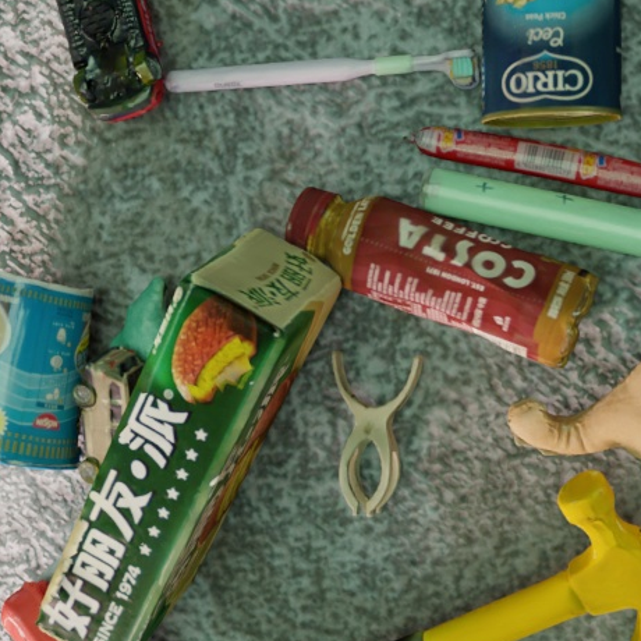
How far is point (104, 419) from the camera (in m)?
0.755
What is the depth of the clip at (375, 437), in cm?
76.1
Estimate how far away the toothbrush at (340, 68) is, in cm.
74.3
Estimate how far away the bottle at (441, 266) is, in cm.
72.3
